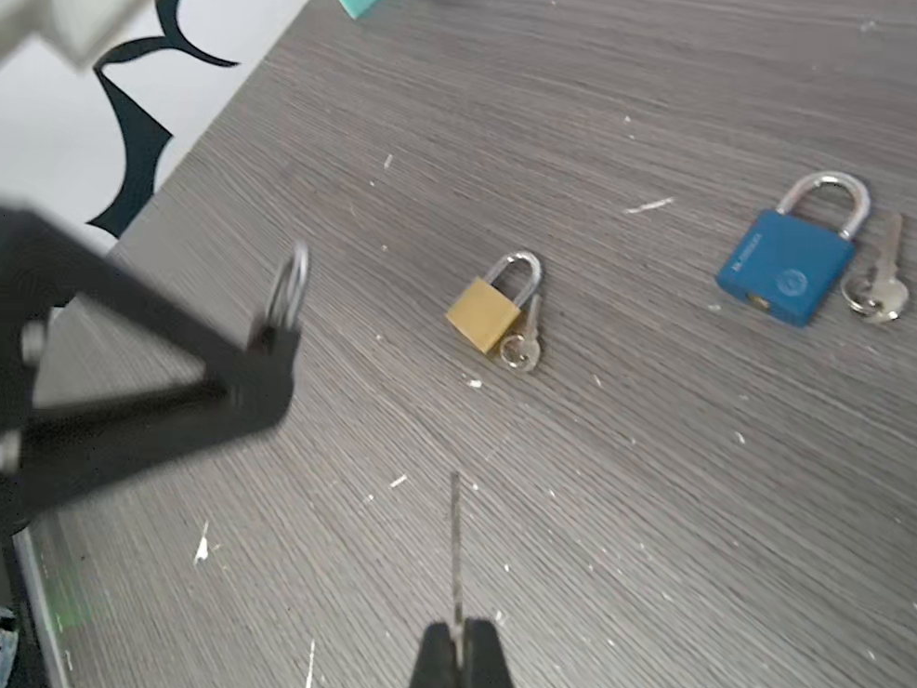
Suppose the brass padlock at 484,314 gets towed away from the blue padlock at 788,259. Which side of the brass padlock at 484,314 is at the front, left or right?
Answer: Left
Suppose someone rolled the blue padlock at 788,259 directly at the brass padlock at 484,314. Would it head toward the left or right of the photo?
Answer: Left
